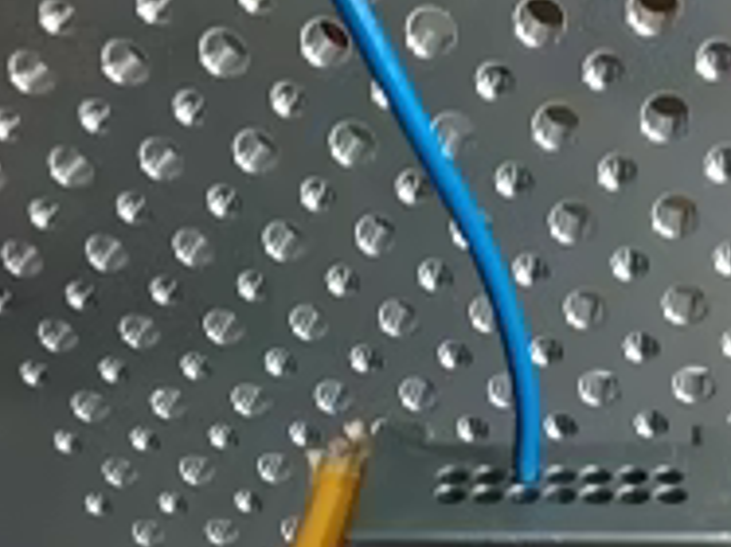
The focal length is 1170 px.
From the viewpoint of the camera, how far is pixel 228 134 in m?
0.24

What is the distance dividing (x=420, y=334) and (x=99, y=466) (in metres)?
0.10

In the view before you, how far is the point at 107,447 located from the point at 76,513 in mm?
27

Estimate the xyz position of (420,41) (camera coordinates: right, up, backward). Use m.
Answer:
(0.010, 0.042, -0.217)

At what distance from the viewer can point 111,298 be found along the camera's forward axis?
0.27m

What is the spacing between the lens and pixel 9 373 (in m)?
0.29

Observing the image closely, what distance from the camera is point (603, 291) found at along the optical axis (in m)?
0.23

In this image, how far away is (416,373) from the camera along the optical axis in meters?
0.26

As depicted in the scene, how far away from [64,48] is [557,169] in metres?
0.10

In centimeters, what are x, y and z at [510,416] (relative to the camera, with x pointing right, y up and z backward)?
(3.1, -3.1, -25.5)

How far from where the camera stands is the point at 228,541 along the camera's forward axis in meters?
0.30

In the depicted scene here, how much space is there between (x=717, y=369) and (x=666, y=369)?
0.034 ft

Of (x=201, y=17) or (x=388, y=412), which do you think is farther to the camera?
(x=388, y=412)

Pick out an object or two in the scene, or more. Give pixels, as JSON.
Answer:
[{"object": "blue cable", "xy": [459, 205]}]

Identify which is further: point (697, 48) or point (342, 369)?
point (342, 369)

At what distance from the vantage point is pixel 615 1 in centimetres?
20.1

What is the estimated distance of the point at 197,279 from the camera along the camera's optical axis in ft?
0.85
